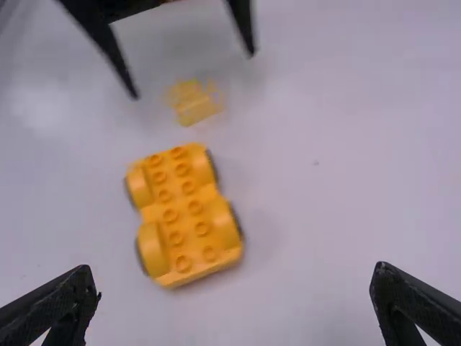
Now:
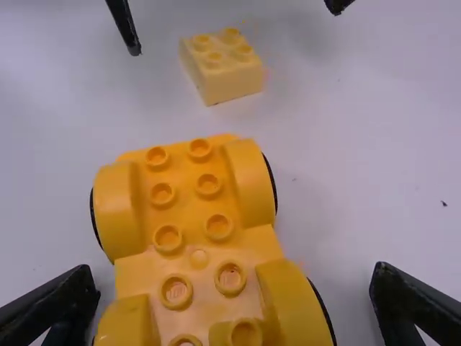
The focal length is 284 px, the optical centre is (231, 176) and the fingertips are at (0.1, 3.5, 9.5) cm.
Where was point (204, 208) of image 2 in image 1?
[180, 180]
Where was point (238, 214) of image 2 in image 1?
[196, 180]
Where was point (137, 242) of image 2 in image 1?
[150, 199]
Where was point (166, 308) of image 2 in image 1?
[166, 222]
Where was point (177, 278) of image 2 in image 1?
[169, 210]
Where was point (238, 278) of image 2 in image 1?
[198, 207]
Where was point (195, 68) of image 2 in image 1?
[174, 106]
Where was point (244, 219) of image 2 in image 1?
[199, 182]
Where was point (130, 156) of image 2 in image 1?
[141, 161]
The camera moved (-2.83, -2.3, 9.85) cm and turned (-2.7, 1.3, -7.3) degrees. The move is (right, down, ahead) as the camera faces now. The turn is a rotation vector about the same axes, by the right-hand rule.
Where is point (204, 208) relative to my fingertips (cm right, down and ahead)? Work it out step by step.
Match in image 1: (180, 180)
Lens distortion: small
With the camera's turn undone = (180, 180) rotated by (2.7, -1.3, 7.3) degrees = (174, 160)
Parallax in y = 160 - 208 = -48 px
Pixels from centre = 160 - 176 = -16 px
Depth = (focal length * move down - pixels from centre * move ahead) / parallax = (284 * (-2.3) - (-16) * 9.85) / (-48) = (-653.2 - (-157.6)) / (-48) = -495.6 / (-48) = 10.3 cm
Right of the camera = (x - centre x) * depth / focal length = (204 - 231) * 10.3 / 284 = -1.0 cm
Down from the camera = (y - centre y) * depth / focal length = (208 - 176) * 10.3 / 284 = 1.2 cm
From the fingertips = (right, down, depth) - fingertips = (-1.0, 1.2, 10.3) - (0.1, 3.5, 9.5) = (-1.1, -2.3, 0.8) cm
Is that point where the fingertips would close? no
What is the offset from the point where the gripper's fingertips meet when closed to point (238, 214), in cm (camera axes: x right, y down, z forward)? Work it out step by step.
Match in image 1: (196, 180)
Lens distortion: small
With the camera's turn undone = (196, 180) rotated by (2.7, -1.3, 7.3) degrees = (190, 162)
Parallax in y = 162 - 214 = -52 px
Pixels from centre = 162 - 176 = -14 px
Depth = (focal length * move down - pixels from centre * move ahead) / parallax = (284 * (-2.3) - (-14) * 9.85) / (-52) = (-653.2 - (-137.9)) / (-52) = -515.3 / (-52) = 9.9 cm
Right of the camera = (x - centre x) * depth / focal length = (238 - 231) * 9.9 / 284 = 0.2 cm
Down from the camera = (y - centre y) * depth / focal length = (214 - 176) * 9.9 / 284 = 1.3 cm
From the fingertips = (right, down, depth) - fingertips = (0.2, 1.3, 9.9) - (0.1, 3.5, 9.5) = (0.1, -2.2, 0.4) cm
Is that point where the fingertips would close? maybe
